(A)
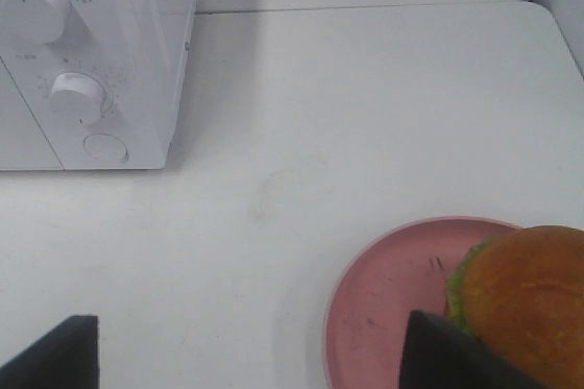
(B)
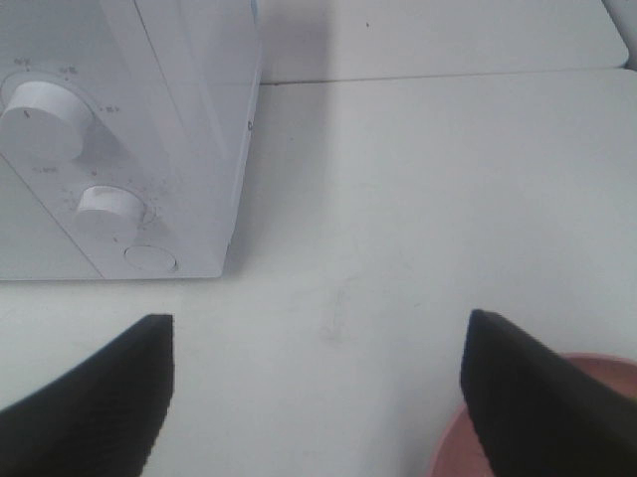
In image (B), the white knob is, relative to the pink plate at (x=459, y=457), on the left.
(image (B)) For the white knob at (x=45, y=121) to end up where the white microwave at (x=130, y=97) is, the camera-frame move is 3.6 centimeters right, 1.4 centimeters up and 0.9 centimeters forward.
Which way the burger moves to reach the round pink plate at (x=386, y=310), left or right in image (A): left.
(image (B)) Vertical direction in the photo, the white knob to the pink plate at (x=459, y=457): down.
